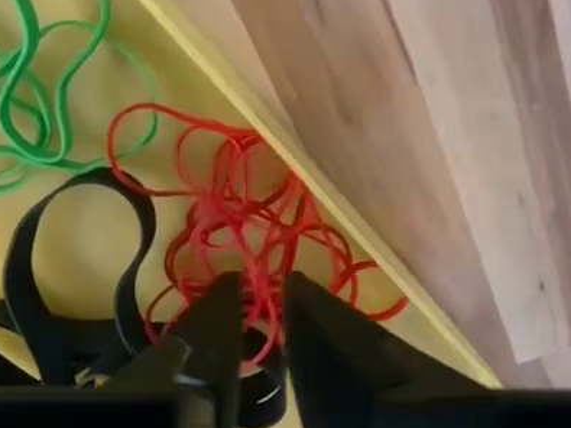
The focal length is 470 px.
<question>whats closer to the camera the point at (x=424, y=401) or the point at (x=460, y=100)</question>
<answer>the point at (x=424, y=401)</answer>
<question>What's the depth of the point at (x=424, y=221) in this frame? Roughly is fine.</question>
<answer>191 millimetres</answer>
<question>How much farther from the camera is the point at (x=51, y=288) than the point at (x=496, y=18)? Roughly is fine.</question>
<answer>27 millimetres</answer>
<question>Is it the point at (x=506, y=239) or the point at (x=70, y=181) that's farther from the camera?</question>
<answer>the point at (x=506, y=239)</answer>
<question>I'd like to know the distance between the point at (x=51, y=288) and the point at (x=424, y=221). Roughly is fine.</question>
<answer>155 millimetres</answer>
